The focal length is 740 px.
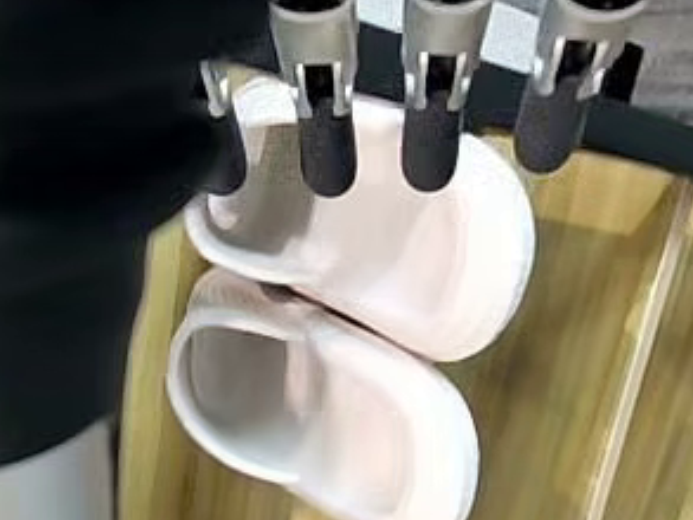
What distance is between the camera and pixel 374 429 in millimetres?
316

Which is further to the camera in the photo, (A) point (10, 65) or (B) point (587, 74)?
(B) point (587, 74)

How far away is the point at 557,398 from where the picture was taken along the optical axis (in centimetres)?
48.3

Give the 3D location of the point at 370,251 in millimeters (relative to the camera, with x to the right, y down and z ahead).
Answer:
(11, -3, 333)

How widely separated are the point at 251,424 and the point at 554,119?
0.26 metres

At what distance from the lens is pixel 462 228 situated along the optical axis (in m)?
0.29

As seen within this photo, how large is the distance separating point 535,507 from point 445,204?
28.4 centimetres

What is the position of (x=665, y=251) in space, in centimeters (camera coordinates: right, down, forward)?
(18.4, -0.3, 44.6)

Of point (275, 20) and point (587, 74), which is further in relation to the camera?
point (587, 74)

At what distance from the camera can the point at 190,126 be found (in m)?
0.06

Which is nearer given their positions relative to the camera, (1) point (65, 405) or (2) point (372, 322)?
(1) point (65, 405)

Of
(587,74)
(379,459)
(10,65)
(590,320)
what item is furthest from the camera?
(590,320)

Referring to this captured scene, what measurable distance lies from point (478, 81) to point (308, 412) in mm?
171

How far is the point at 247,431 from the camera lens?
0.37 metres

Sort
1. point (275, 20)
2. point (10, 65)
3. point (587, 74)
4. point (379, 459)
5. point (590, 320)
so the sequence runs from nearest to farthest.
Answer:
1. point (10, 65)
2. point (275, 20)
3. point (587, 74)
4. point (379, 459)
5. point (590, 320)

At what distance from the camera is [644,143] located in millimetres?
365

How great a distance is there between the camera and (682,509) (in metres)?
0.60

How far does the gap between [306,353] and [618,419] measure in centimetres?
21.6

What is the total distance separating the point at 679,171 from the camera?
39.0cm

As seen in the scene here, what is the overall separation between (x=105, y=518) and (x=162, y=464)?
47.4 cm

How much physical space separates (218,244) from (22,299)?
0.30m

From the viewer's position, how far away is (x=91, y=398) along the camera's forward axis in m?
0.06

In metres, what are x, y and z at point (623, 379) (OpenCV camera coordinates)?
(0.166, 0.073, 0.453)
